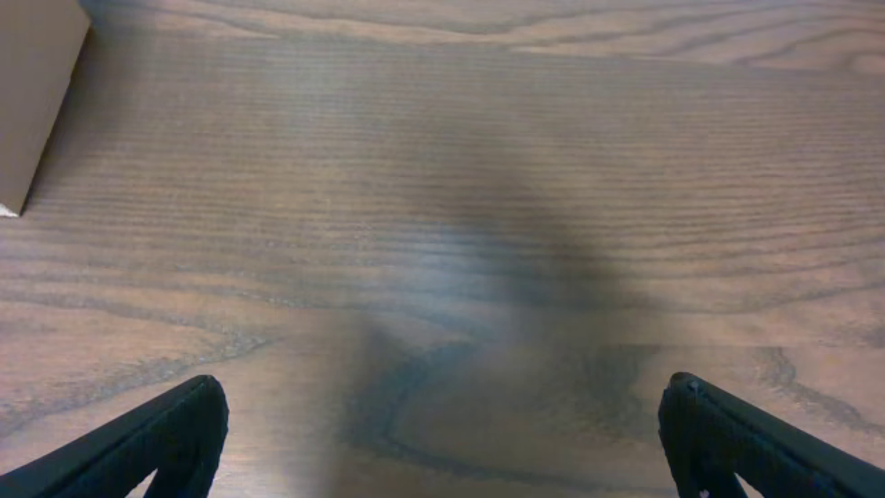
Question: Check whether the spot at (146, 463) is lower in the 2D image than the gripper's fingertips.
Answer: Yes.

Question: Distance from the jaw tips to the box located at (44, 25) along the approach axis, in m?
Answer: Something like 0.174 m.

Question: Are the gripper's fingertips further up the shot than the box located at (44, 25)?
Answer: No.

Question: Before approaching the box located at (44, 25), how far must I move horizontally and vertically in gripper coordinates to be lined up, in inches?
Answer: You'd move 7.8 in to the left and 3.1 in up.

